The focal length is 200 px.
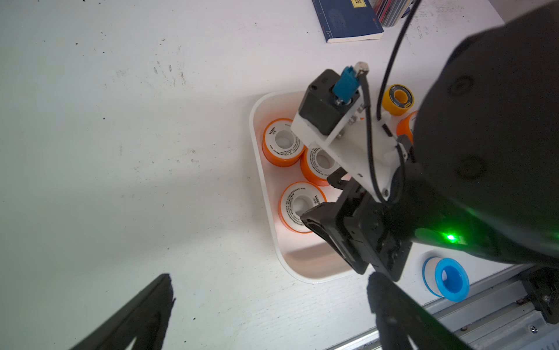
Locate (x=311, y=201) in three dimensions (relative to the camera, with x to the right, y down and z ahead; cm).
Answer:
(5.0, 3.9, 28.5)

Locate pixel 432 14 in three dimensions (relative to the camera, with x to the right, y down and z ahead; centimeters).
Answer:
(38.2, -36.3, 47.8)

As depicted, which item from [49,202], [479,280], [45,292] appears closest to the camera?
[45,292]

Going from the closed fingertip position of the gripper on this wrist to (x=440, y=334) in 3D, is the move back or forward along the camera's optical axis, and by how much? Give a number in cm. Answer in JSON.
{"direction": "back", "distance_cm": 3.6}

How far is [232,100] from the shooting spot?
349 mm

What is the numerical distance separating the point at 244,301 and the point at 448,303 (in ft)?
1.006

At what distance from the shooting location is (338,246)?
0.165 meters

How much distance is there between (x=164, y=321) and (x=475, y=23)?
2.606ft

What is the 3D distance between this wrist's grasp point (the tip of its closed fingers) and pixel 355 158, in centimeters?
9.2

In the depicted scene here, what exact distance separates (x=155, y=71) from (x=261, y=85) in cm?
18.7

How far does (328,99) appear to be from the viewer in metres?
0.130

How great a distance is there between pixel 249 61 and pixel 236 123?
0.424 feet

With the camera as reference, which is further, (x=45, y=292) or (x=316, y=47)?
(x=316, y=47)

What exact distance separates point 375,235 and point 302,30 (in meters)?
0.422

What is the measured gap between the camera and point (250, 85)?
362 mm

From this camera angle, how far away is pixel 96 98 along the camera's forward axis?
0.321m

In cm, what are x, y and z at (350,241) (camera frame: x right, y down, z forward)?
(5.8, 5.1, 15.5)

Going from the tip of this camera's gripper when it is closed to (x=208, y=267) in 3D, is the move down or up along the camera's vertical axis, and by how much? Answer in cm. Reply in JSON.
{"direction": "down", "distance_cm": 7.2}

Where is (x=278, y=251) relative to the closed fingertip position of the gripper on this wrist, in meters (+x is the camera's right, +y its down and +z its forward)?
(0.001, 0.038, 0.138)

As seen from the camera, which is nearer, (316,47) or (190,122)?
(190,122)

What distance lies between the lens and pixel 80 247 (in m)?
0.261

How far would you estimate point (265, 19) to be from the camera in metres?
0.410

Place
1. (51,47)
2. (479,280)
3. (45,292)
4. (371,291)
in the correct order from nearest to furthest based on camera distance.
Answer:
(371,291) → (45,292) → (479,280) → (51,47)

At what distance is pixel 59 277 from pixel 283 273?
29.0cm

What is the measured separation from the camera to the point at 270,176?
315mm

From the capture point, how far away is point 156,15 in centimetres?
38.3

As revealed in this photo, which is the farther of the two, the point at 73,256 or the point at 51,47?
the point at 51,47
